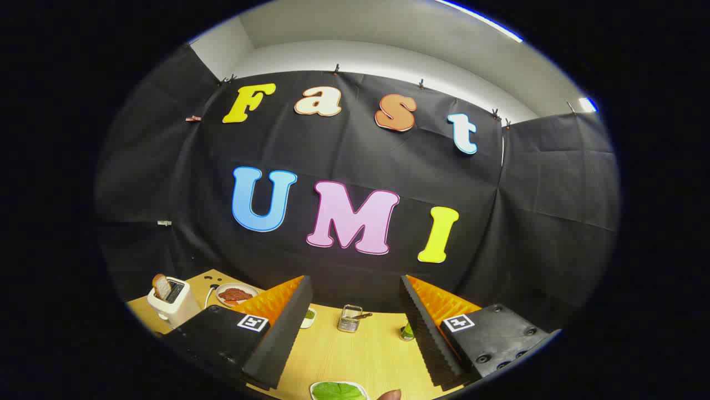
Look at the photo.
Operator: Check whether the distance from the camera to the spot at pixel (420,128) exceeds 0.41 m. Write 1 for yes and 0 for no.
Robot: 1
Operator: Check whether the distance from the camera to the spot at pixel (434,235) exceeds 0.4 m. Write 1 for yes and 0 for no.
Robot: 1
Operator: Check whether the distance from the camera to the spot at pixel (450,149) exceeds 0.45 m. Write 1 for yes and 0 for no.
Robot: 1
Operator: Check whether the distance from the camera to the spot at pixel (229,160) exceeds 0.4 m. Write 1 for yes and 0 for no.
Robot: 1
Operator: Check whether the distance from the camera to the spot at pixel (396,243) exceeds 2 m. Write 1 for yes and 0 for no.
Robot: 0
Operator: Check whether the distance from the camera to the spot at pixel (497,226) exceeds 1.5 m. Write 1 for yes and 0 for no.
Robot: 0
